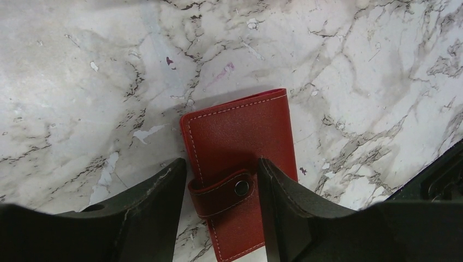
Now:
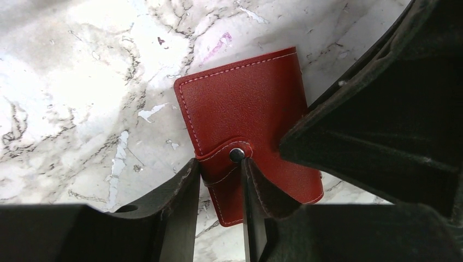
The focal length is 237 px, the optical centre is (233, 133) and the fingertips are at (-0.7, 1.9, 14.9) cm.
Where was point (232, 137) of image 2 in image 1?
[237, 169]
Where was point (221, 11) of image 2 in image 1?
[228, 43]
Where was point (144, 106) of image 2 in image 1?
[142, 125]
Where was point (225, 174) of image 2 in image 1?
[227, 206]
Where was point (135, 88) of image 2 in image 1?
[135, 106]
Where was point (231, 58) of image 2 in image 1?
[232, 85]
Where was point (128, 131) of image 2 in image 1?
[119, 153]
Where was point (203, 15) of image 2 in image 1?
[212, 43]
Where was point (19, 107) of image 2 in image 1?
out of view
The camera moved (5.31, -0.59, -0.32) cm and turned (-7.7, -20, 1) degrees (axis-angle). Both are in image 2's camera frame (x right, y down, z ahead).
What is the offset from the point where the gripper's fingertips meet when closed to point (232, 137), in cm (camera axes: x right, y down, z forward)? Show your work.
Same point in image 1: (237, 169)
Lens distortion: small
Without the rotation = (237, 169) rotated by (7.7, 20, -1) degrees = (324, 137)
Parallax in x = 324 - 232 = 92 px
Pixels from centre = 324 - 233 = 91 px
Depth = (focal length × move right - pixels from centre × move ahead) / parallax = (237 × 5.31 - 91 × (-0.32)) / 92 = (1258.47 - (-29.12)) / 92 = 1287.59 / 92 = 14.0 cm
Right of the camera = (x - centre x) × depth / focal length = (232 - 233) × 14.0 / 237 = -0.1 cm
Down from the camera = (y - centre y) × depth / focal length = (137 - 133) × 14.0 / 237 = 0.2 cm
Offset = (right, down, depth) - fingertips = (-0.1, 0.2, 14.0) - (-0.7, 1.9, 14.9) = (0.6, -1.7, -0.9) cm
Between the fingers? maybe
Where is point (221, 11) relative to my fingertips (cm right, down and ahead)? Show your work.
Same point in image 1: (228, 43)
Lens distortion: small
Without the rotation = (228, 43) rotated by (7.7, 20, -1) degrees = (314, -3)
Parallax in x = 314 - 221 = 93 px
Pixels from centre = 314 - 233 = 81 px
Depth = (focal length × move right - pixels from centre × move ahead) / parallax = (237 × 5.31 - 81 × (-0.32)) / 93 = (1258.47 - (-25.92)) / 93 = 1284.39 / 93 = 13.8 cm
Right of the camera = (x - centre x) × depth / focal length = (221 - 233) × 13.8 / 237 = -0.7 cm
Down from the camera = (y - centre y) × depth / focal length = (11 - 133) × 13.8 / 237 = -7.1 cm
Offset = (right, down, depth) - fingertips = (-0.7, -7.1, 13.8) - (-0.7, 1.9, 14.9) = (0.0, -9.0, -1.1) cm
Between the fingers? no
